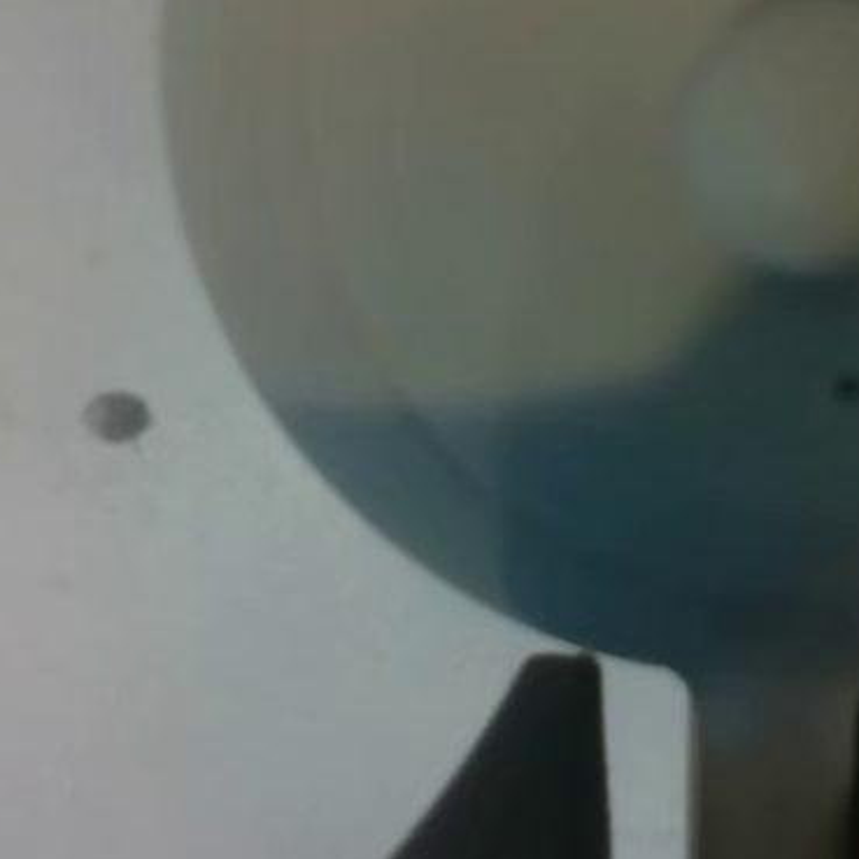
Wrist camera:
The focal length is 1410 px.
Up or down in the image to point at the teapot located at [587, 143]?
up
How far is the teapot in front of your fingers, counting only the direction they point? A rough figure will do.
5 cm
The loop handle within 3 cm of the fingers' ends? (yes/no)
yes
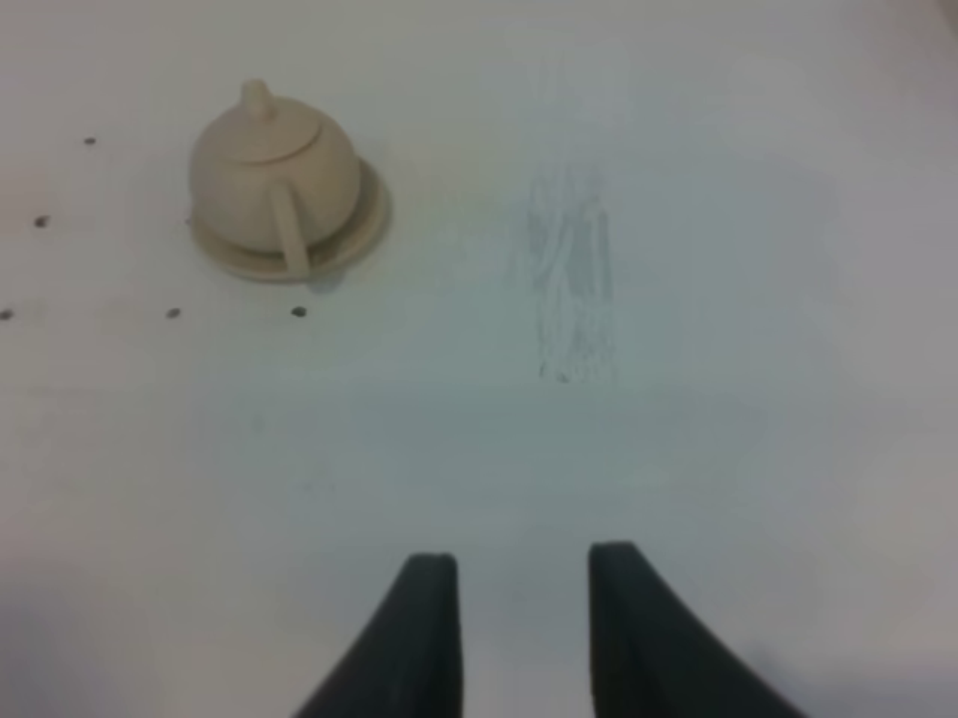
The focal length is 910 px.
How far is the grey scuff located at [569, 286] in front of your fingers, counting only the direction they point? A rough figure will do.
36 cm
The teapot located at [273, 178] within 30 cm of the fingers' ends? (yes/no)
no
